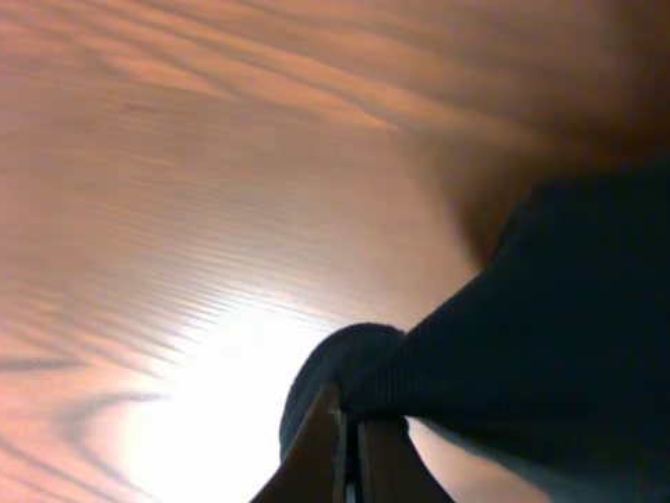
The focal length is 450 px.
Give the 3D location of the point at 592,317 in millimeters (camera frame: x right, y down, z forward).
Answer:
(139, 36, 239)

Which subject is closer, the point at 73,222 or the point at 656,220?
the point at 656,220

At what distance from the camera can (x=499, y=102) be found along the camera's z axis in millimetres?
249

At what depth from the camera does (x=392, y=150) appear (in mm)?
258

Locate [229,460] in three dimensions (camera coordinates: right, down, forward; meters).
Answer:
(-0.064, 0.127, 0.276)

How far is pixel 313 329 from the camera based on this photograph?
26.7cm

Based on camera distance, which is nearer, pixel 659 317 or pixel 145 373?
pixel 659 317

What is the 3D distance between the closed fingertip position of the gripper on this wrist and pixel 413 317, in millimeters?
168

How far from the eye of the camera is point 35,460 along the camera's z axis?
29.6cm

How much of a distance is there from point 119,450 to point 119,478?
18mm

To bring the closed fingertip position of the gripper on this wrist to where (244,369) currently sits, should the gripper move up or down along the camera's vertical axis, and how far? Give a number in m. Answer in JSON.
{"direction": "down", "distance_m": 0.036}

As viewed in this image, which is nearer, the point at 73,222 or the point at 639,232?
the point at 639,232

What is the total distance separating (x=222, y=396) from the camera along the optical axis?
276 mm

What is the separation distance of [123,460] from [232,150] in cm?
20.5

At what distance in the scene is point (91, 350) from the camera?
0.945 feet

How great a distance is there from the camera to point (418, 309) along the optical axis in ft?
0.845

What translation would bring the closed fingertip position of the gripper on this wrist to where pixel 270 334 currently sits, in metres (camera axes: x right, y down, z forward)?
(-0.041, 0.015, 0.176)

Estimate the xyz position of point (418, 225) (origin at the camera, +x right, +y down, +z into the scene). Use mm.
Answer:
(47, -15, 257)

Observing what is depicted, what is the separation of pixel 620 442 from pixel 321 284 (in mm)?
179

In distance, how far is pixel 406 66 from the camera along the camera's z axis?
0.255m

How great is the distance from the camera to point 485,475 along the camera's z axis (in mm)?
255

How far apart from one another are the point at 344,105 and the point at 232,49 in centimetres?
7.6

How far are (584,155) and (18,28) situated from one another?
351mm

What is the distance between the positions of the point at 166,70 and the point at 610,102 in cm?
25.6

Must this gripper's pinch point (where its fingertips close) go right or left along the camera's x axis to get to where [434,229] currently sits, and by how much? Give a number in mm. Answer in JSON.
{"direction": "right", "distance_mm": 54}
